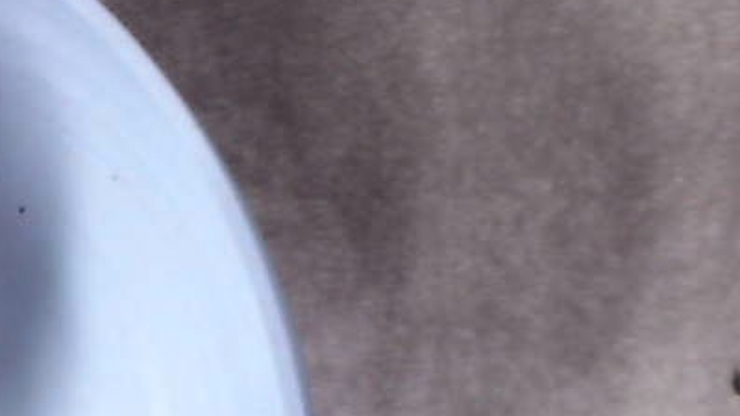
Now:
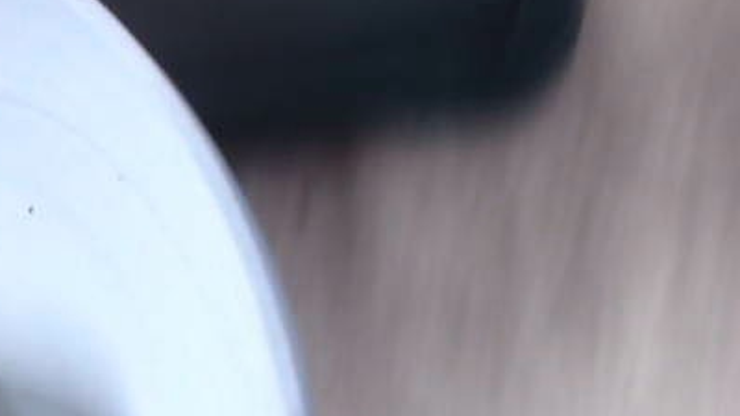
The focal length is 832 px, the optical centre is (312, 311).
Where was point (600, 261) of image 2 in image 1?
out of view
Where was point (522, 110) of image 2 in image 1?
out of view
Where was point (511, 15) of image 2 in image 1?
out of view
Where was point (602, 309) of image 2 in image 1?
out of view
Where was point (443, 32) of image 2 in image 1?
out of view
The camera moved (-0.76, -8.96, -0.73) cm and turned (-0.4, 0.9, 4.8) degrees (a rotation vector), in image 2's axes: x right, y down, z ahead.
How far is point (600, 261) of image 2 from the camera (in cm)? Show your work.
In image 1: out of view, so can't triangulate
Depth by eye ≈ 19.9 cm
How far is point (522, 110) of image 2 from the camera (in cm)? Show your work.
In image 1: out of view, so can't triangulate
Depth by eye ≈ 20.5 cm
